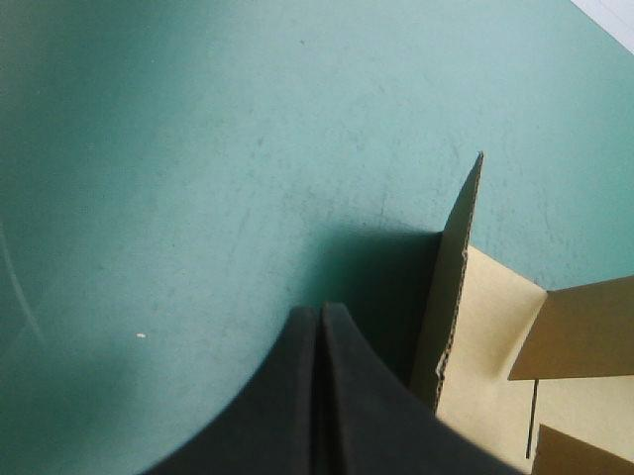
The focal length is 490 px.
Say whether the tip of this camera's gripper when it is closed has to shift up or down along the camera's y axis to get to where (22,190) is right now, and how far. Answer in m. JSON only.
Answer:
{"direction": "up", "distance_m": 0.042}

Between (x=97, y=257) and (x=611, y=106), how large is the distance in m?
0.53

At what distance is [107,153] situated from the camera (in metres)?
0.26

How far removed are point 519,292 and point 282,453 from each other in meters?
0.36

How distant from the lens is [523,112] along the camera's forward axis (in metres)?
0.45

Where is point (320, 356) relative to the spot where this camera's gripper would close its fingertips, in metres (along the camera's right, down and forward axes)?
(0.000, -0.002, -0.019)

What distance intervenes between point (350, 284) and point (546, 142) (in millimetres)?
264

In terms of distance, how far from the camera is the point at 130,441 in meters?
0.23

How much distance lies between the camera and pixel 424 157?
0.37 meters

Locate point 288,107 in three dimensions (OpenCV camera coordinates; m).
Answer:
(-0.016, -0.069, 0.319)

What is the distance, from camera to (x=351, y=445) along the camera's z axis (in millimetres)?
64

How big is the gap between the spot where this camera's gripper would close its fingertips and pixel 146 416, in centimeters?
15.6

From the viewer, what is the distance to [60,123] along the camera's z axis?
0.814 ft

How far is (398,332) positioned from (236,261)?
120mm

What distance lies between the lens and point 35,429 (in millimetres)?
213

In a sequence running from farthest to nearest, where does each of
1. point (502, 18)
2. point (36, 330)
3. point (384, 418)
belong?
point (502, 18) > point (36, 330) > point (384, 418)

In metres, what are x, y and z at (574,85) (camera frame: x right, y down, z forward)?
(0.264, -0.129, 0.501)

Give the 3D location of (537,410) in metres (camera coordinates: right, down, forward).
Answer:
(0.165, 0.146, 0.365)

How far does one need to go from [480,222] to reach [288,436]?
34.7 cm

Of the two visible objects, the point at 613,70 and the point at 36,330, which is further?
the point at 613,70

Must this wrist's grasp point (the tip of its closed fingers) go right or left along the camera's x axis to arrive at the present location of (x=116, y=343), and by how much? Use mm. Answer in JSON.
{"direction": "left", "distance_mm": 96}

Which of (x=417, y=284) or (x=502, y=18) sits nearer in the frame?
(x=417, y=284)

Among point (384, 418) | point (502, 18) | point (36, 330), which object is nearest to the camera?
point (384, 418)

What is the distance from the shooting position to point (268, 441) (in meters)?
0.07

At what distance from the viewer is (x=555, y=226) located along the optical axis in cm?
43.0

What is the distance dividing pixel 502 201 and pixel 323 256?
0.599 ft

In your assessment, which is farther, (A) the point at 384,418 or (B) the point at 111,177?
(B) the point at 111,177
